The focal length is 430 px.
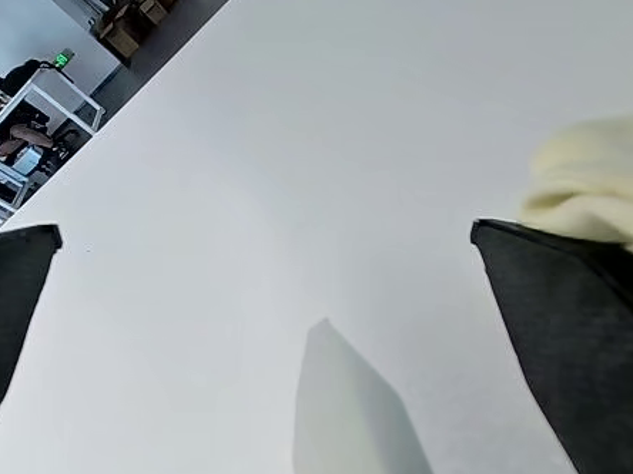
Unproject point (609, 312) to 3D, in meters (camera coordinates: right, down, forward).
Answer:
(0.038, 0.010, 0.058)

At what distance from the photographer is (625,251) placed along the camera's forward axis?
6.3 centimetres

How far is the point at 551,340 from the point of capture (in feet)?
0.231

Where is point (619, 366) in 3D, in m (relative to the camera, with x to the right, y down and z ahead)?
(0.038, 0.016, 0.057)

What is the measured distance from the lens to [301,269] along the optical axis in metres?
0.151

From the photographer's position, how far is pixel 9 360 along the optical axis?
3.08 inches

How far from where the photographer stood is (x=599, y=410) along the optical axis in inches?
2.40

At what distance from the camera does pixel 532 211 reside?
0.088m

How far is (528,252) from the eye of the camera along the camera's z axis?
0.073m

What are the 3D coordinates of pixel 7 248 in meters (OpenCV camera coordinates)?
(-0.058, 0.002, 0.079)

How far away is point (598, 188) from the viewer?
0.077 m

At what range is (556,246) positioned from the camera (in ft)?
0.222
